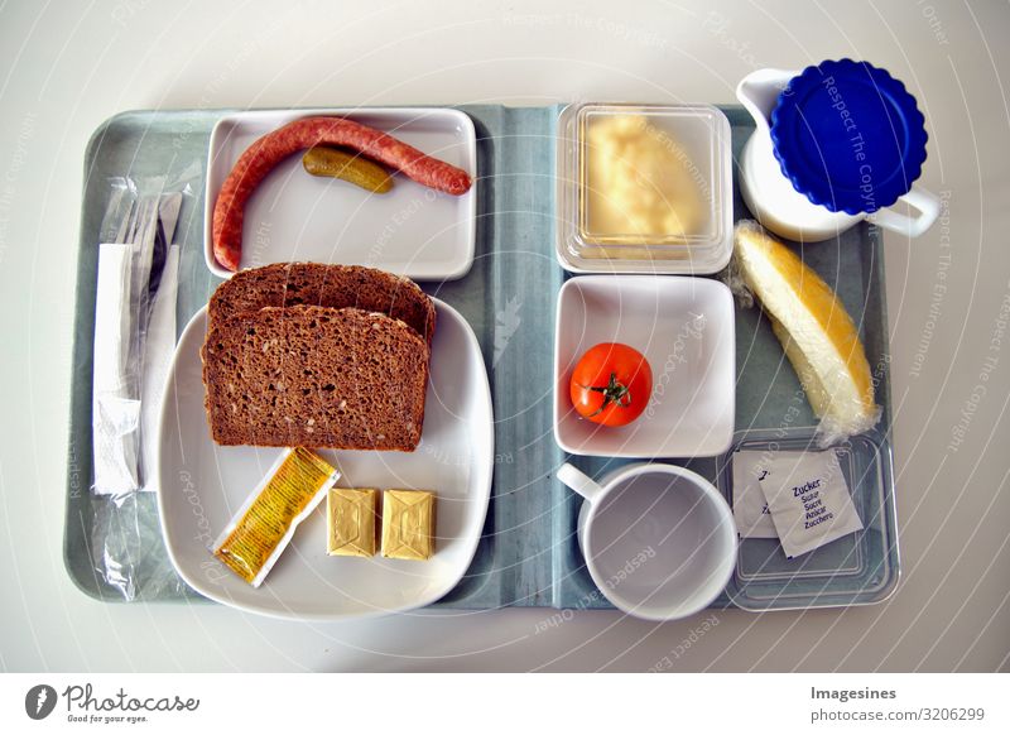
Query: What's the actual width across the white round plate at pixel (x=306, y=560)? I need it in centimetres. Leave out the unit.
Result: 20.9
Query: Which object, the grey plastic tray at pixel (x=519, y=390) or the folded napkin at pixel (x=114, y=375), has the longer longest side?
Result: grey plastic tray
Query: Along whichever side is longest, how long is the white ceramic pitcher? I need it in centimetres. Leave out the unit.
Result: 13.9
